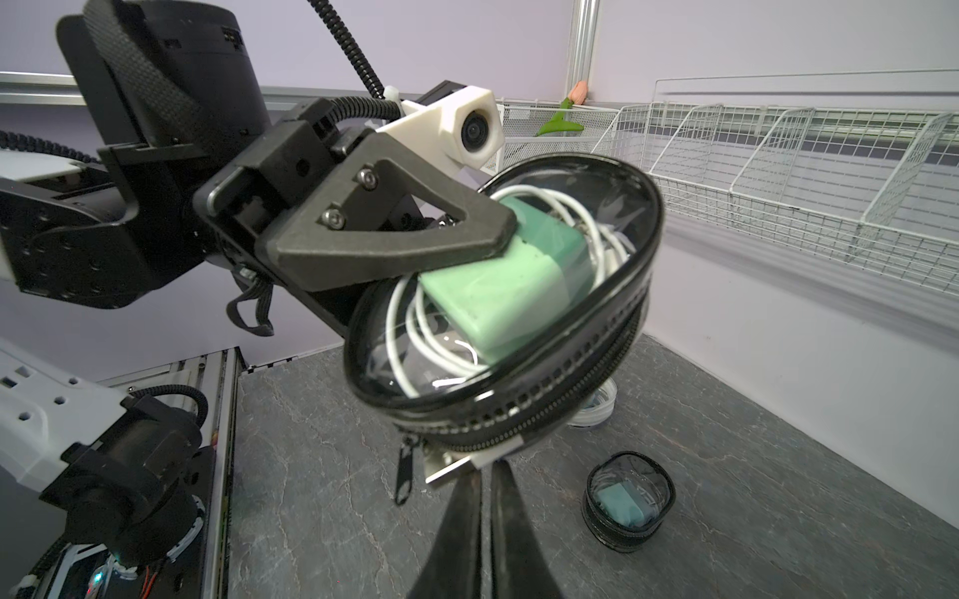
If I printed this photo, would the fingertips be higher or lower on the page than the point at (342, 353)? Lower
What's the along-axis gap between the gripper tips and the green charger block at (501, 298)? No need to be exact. About 2 centimetres
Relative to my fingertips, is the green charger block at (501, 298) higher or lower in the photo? Higher
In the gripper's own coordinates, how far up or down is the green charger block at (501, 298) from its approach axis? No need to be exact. Up: 5 centimetres
